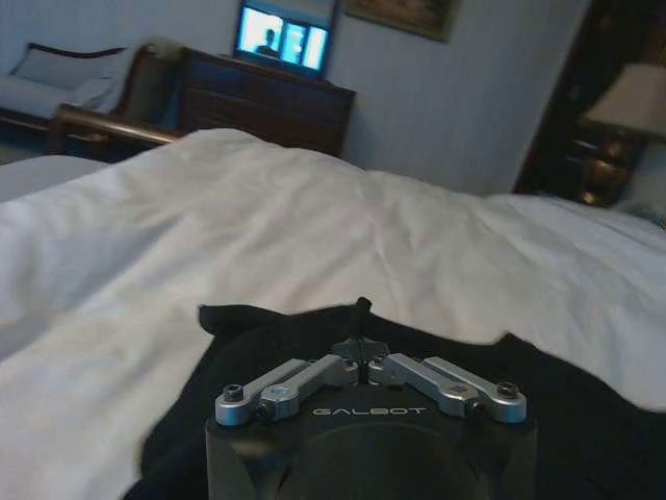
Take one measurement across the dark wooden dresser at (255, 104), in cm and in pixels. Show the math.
Real size ≈ 110.9 cm
Edges: (181, 88), (346, 125)
Size in the image = √((346 − 181)² + (125 − 88)²) = 169 px
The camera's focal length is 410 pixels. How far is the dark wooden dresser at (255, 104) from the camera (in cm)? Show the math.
Distance from the camera = focal length × real size / size in the image = 410 × 110.9 / 169 = 269.0 cm
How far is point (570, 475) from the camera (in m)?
0.303
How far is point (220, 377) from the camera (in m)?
0.296
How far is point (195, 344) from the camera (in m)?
0.342
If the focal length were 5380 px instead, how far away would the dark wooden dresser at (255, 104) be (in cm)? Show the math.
Distance from the camera = focal length × real size / size in the image = 5380 × 110.9 / 169 = 3530.4 cm
